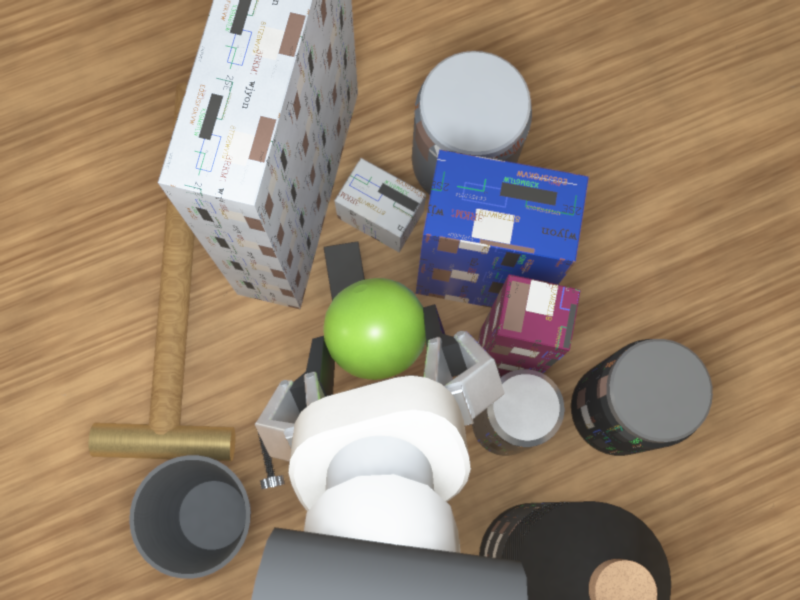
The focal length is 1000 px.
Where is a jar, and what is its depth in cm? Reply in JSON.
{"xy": [470, 112], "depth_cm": 73.1}
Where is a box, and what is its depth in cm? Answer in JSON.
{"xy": [529, 325], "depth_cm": 62.2}
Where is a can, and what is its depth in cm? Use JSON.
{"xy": [520, 414], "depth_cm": 68.0}
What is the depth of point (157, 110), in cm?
86.3
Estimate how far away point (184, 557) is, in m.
0.740
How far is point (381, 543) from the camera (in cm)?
38.5
